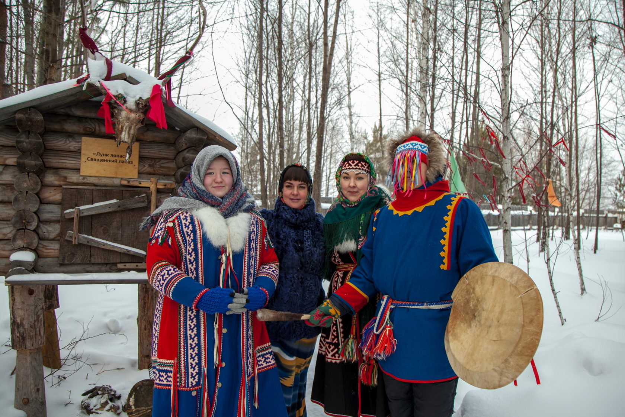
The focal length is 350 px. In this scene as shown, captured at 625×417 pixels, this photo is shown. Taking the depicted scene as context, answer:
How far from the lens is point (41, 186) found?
2688 millimetres

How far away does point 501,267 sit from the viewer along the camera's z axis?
1.54m

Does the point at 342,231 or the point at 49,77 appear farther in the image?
the point at 49,77

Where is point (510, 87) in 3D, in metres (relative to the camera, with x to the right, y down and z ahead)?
(1.97, -1.20, 3.43)

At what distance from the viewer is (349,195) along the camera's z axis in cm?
239

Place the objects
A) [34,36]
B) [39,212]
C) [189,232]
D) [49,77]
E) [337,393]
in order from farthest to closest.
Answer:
[34,36]
[49,77]
[39,212]
[337,393]
[189,232]

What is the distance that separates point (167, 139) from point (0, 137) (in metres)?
1.16

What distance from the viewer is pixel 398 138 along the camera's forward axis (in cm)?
201

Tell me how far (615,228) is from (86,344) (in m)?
28.9

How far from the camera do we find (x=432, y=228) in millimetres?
1761

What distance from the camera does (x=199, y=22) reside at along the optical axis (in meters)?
3.31

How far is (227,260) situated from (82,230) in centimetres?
165

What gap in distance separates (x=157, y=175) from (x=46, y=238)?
953 millimetres

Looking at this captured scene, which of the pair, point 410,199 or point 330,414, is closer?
point 410,199

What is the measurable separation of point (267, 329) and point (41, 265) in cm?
189

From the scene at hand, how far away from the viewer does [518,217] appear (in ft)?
79.0

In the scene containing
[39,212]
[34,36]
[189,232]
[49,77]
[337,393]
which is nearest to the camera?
[189,232]

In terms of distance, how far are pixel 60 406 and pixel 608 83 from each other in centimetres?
919

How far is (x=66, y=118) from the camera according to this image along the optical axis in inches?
110

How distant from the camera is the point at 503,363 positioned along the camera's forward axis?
1434mm

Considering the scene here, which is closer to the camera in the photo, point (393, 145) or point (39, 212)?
point (393, 145)

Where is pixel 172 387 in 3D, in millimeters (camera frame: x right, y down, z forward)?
(-696, 885, 1712)

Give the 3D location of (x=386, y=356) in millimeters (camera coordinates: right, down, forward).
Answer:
(387, 776, 1810)
